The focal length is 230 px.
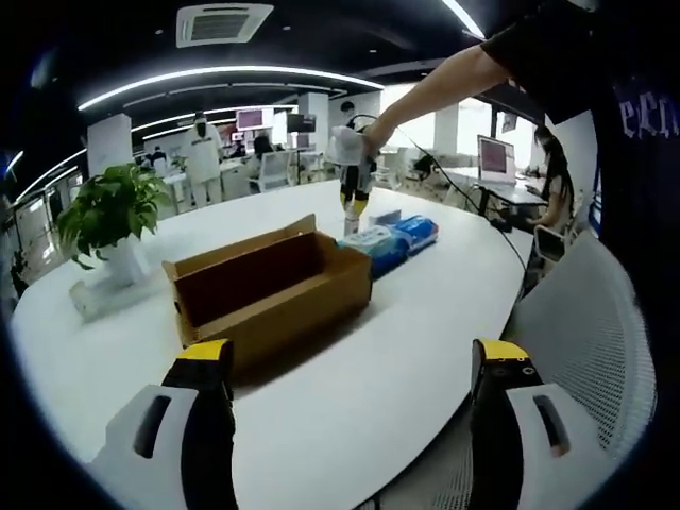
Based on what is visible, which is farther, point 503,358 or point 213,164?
point 213,164

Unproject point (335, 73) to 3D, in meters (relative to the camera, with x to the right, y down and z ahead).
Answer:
(-0.338, -4.141, 4.253)

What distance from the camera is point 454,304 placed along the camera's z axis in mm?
374

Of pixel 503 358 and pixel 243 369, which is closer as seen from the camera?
pixel 503 358

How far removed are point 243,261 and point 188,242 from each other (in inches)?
16.07

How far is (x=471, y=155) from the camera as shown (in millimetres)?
4214

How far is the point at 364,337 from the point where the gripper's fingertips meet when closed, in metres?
0.21

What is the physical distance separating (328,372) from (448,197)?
2.53 metres

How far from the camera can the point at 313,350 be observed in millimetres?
292

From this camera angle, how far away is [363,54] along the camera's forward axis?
140.49 inches

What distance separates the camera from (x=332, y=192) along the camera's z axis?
1.09 meters

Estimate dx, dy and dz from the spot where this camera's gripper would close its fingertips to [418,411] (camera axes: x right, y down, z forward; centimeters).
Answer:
(8.3, 14.4, 7.8)

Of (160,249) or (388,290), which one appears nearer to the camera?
(388,290)

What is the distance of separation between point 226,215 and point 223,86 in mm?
5310

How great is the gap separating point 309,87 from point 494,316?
23.527ft

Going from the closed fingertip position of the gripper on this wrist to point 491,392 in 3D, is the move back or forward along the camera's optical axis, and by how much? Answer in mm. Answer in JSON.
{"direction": "back", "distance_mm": 63}

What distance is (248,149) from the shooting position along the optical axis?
10.277ft

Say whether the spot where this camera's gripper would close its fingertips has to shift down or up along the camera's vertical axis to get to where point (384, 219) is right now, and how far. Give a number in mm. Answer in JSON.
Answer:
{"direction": "up", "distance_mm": 124}

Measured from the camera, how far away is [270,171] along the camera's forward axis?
8.444ft

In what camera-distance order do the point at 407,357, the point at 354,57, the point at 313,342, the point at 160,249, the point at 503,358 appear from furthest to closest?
the point at 354,57 → the point at 160,249 → the point at 313,342 → the point at 407,357 → the point at 503,358

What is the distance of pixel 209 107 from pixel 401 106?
6.93 m

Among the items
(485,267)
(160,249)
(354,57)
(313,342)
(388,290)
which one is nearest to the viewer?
(313,342)

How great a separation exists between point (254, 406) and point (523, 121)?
210.34 inches

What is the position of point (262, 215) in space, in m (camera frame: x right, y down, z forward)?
(-0.323, -0.115, 0.795)

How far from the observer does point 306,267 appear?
0.45 metres

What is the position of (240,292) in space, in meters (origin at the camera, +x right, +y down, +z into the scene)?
(-0.192, 0.083, 0.359)

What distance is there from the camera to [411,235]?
532 millimetres
